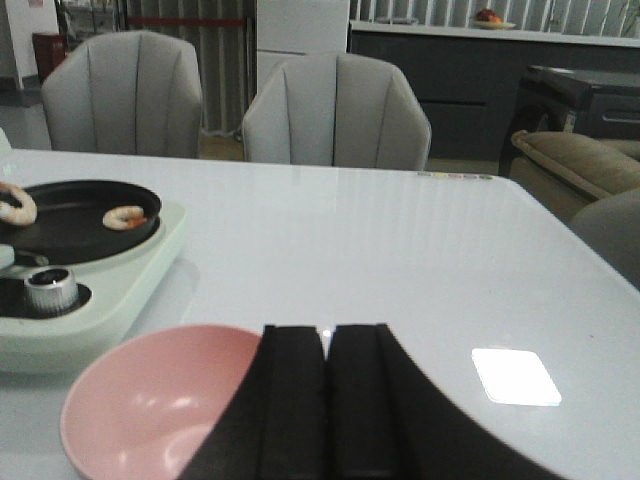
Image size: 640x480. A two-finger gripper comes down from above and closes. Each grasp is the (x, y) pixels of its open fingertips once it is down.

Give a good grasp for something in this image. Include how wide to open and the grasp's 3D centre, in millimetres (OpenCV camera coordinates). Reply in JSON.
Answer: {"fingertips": [[9, 307], [93, 286]], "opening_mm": 56, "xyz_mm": [-194, 50, 365]}

